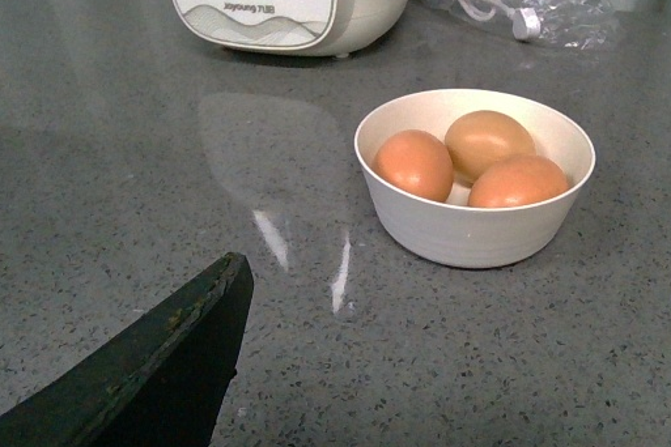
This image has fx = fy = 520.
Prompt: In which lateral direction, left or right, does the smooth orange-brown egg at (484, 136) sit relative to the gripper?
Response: The answer is right.

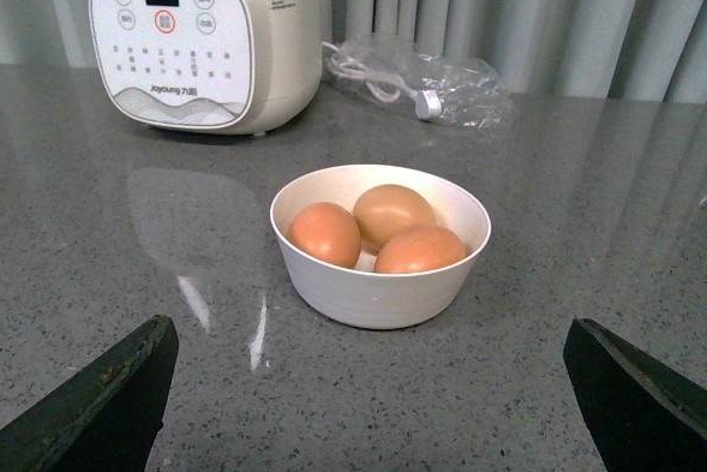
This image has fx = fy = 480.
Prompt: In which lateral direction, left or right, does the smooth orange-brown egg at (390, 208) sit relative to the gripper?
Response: The answer is right.

